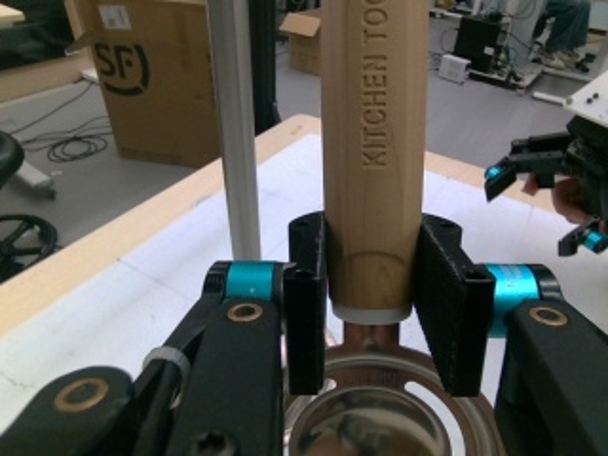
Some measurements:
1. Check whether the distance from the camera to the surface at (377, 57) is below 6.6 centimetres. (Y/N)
N
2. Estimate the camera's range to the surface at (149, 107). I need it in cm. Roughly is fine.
169 centimetres
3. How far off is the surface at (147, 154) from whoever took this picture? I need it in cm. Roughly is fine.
184 centimetres
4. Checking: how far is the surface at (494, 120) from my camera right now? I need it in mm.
2517 millimetres
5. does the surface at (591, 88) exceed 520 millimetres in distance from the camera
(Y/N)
N
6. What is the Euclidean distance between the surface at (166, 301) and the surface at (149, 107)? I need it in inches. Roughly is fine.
58 inches
